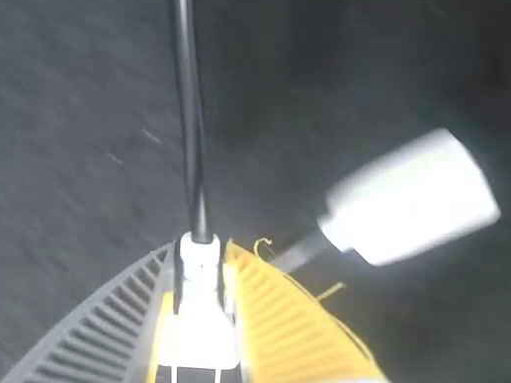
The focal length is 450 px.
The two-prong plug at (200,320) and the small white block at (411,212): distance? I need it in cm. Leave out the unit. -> 8.2
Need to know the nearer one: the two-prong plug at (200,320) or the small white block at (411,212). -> two-prong plug
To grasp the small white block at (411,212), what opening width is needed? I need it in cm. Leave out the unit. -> 5.9
